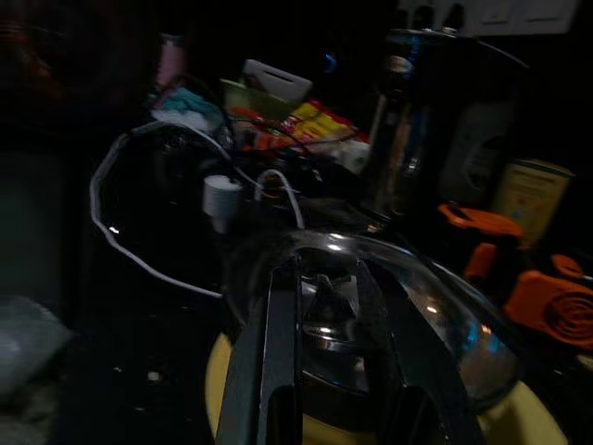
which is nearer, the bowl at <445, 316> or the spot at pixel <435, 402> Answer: The spot at pixel <435, 402>
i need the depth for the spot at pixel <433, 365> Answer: 71 millimeters
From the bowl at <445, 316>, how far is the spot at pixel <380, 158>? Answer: 301 millimeters
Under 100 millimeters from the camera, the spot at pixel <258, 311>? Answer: Yes
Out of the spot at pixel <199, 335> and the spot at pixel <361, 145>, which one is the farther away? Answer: The spot at pixel <361, 145>
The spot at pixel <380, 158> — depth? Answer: 475 millimeters
